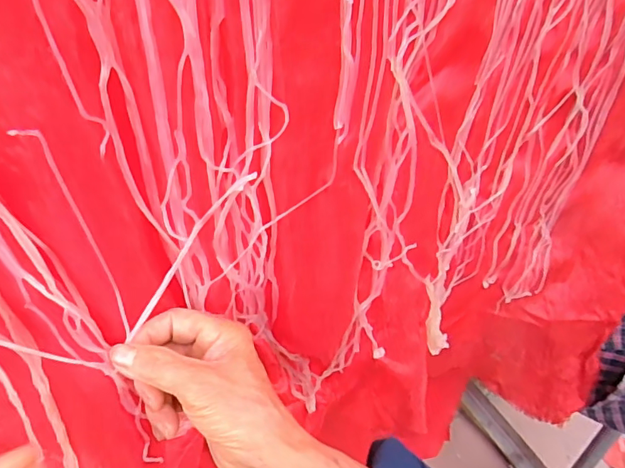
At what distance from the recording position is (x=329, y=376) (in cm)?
45.6

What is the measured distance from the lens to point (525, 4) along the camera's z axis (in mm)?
304

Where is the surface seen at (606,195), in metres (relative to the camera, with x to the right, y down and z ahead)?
(0.262, -0.034, 0.454)

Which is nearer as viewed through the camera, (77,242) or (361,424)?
(77,242)

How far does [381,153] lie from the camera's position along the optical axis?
1.065 feet

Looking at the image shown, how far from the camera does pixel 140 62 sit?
8.54 inches

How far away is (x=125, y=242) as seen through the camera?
0.262m

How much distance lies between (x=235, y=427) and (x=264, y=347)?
4.95 inches

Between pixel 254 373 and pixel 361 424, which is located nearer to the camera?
pixel 254 373

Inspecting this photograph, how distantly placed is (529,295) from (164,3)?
429 mm

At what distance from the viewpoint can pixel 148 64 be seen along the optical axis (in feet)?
0.715

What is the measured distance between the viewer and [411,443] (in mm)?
1016

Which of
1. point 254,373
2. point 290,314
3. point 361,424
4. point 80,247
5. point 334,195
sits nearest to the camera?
point 80,247

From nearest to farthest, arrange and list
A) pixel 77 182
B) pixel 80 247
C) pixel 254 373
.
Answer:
pixel 77 182, pixel 80 247, pixel 254 373

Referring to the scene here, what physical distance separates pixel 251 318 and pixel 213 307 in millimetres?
46

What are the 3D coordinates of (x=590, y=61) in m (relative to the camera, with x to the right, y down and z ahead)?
(0.197, -0.123, 0.362)

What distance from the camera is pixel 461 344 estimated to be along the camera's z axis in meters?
0.571

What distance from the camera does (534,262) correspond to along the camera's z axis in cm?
47.6

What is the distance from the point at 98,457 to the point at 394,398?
0.268 m

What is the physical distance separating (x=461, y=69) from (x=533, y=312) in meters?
0.306

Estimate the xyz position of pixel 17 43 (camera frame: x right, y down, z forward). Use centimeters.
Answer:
(-11.6, -7.5, 18.2)

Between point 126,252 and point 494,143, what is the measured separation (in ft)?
0.874
